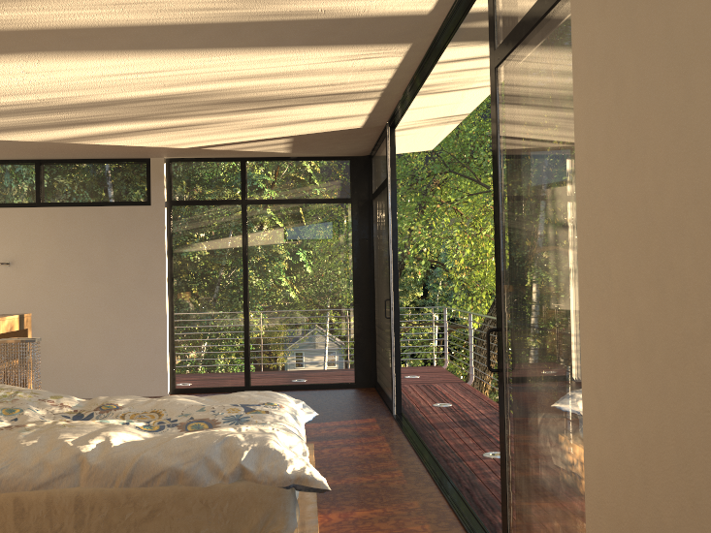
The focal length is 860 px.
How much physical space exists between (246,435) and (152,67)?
1.96 metres

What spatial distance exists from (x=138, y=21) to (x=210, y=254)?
5706 millimetres

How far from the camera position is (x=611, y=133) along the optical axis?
1.95 meters

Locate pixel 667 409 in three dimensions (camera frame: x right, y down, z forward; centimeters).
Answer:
(62, 28, 168)

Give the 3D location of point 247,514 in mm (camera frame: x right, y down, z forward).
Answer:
(-389, 895, 3126)

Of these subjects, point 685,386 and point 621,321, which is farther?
point 621,321

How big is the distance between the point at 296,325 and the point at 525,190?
6483mm

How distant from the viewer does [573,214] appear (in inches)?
92.0

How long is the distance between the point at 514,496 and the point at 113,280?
21.8ft

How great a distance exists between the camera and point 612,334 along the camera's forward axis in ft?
6.47

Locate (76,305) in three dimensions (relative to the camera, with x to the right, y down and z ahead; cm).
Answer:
(-287, 40, 891)

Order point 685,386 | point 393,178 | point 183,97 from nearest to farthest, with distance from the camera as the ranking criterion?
point 685,386
point 183,97
point 393,178

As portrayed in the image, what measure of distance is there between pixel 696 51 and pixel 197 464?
2.31 m

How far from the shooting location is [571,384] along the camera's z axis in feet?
7.85

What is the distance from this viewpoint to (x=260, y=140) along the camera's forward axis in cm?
698

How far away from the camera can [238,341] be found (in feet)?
29.9

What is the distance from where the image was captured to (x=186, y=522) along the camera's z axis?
123 inches

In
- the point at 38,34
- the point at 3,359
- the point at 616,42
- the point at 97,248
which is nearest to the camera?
the point at 616,42

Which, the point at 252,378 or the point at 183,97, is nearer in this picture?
the point at 183,97

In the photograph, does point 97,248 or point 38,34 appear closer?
point 38,34

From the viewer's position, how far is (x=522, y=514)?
9.80ft

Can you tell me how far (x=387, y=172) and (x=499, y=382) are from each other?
4251mm

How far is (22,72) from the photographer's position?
394 cm
